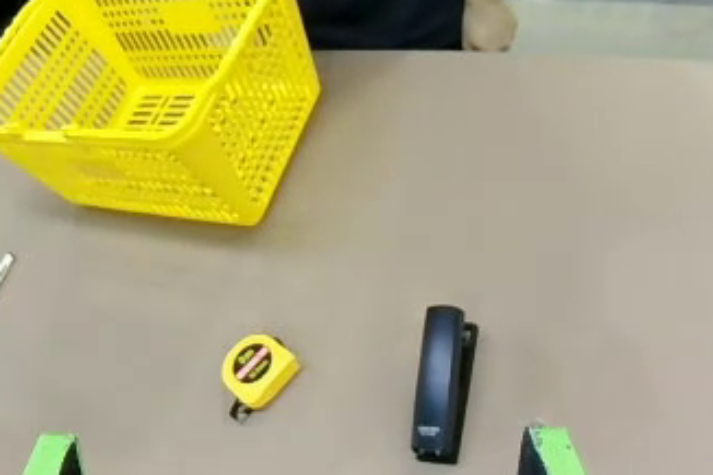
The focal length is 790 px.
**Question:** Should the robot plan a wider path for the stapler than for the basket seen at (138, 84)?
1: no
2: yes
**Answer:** 1

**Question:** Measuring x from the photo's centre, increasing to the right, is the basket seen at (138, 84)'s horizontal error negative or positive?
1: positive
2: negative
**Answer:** 2

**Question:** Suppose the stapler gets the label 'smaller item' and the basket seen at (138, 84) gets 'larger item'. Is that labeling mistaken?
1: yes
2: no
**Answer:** 2

